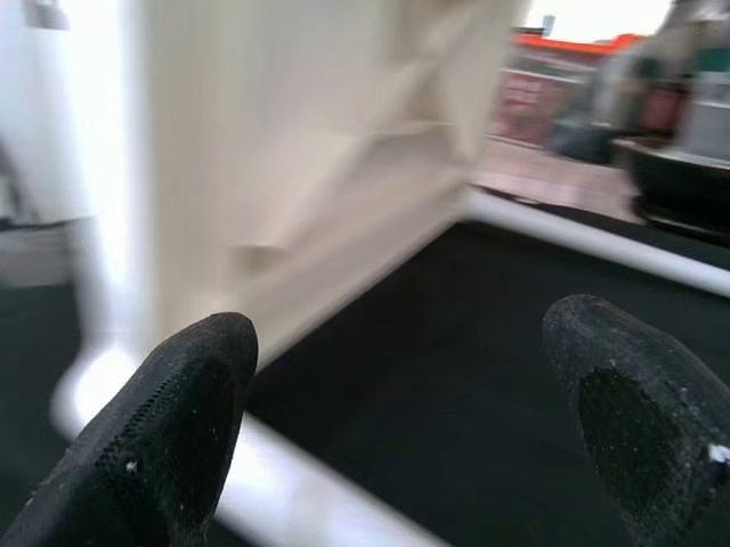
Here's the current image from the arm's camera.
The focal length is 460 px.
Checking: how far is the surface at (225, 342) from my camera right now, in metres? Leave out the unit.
0.083

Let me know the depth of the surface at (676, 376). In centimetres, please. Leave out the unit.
6.5

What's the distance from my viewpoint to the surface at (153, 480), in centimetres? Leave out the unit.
6.1

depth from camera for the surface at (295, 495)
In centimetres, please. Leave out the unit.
20.1

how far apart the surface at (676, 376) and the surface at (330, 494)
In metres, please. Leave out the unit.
0.175

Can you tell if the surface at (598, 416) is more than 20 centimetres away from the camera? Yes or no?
no

